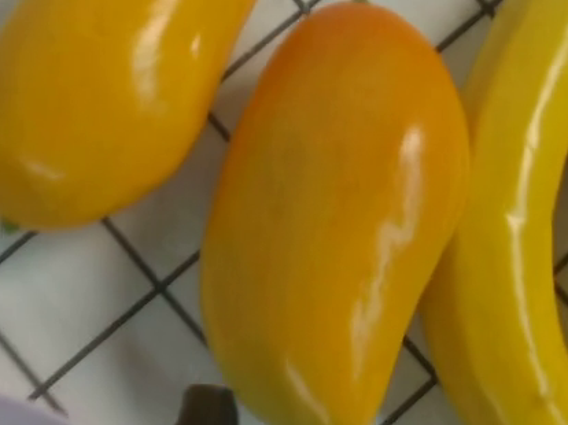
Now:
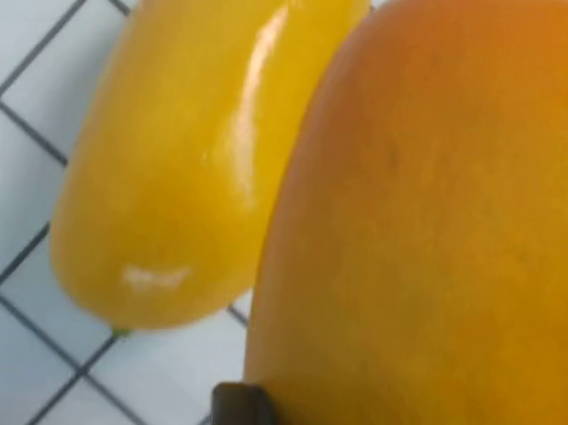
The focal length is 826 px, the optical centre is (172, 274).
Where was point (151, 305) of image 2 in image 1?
[52, 188]
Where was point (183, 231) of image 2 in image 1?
[98, 110]
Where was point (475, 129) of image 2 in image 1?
out of view
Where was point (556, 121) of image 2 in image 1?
out of view
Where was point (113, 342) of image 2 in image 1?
out of view
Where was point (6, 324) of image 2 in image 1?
out of view
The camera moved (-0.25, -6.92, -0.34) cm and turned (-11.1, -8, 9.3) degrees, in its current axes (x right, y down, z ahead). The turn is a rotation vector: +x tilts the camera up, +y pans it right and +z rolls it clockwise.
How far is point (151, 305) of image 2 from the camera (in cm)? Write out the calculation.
Same point in image 1: (52, 188)
Lens distortion: small
With the camera's turn undone = (52, 188) rotated by (11.1, 8, -9.3) degrees = (140, 35)
Parallax in y = 35 - 305 = -270 px
Pixels from centre = 35 - 274 = -239 px
Depth = (focal length * move down - pixels from centre * move ahead) / parallax = (826 * (-6.92) - (-239) * (-0.34)) / (-270) = (-5715.92 - 81.26) / (-270) = -5797.18 / (-270) = 21.5 cm
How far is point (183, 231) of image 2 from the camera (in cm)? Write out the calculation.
Same point in image 1: (98, 110)
Lens distortion: small
With the camera's turn undone = (98, 110) rotated by (11.1, 8, -9.3) degrees = (172, -58)
Parallax in y = -58 - 231 = -289 px
Pixels from centre = -58 - 274 = -332 px
Depth = (focal length * move down - pixels from centre * move ahead) / parallax = (826 * (-6.92) - (-332) * (-0.34)) / (-289) = (-5715.92 - 112.88) / (-289) = -5828.8 / (-289) = 20.2 cm
